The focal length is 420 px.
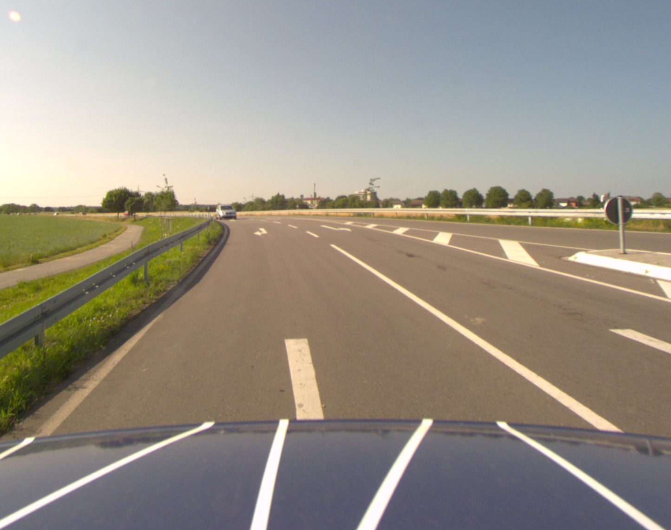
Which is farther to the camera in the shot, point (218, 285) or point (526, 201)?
point (526, 201)

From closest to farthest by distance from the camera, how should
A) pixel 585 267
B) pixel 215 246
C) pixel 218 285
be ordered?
pixel 218 285, pixel 585 267, pixel 215 246

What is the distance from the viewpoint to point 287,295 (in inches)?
299

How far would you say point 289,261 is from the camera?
11.8 metres

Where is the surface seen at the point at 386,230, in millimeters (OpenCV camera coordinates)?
(2278, -1652, 20261)

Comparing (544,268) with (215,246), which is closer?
(544,268)

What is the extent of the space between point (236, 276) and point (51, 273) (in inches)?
517

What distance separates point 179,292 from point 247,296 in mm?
1542

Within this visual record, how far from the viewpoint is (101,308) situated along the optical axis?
6.61m

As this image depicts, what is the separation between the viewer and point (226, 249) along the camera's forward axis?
578 inches

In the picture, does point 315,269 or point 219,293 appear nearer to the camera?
point 219,293

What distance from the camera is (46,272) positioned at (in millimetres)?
18055

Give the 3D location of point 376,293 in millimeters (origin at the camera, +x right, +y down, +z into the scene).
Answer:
(675, 475, 7767)

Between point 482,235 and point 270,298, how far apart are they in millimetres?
12107

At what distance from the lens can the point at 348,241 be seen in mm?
16231

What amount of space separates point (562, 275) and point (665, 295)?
1805mm

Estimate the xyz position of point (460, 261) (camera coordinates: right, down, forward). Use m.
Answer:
(3.10, -0.16, 11.34)

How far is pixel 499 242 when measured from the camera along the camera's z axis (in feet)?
48.7

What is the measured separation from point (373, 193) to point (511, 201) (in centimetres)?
1355

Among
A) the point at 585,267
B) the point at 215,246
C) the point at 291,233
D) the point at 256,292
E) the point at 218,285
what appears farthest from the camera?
the point at 291,233

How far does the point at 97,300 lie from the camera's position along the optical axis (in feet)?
18.6

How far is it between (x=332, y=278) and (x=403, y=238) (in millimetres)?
8288

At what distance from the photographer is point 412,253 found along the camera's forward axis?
42.3ft
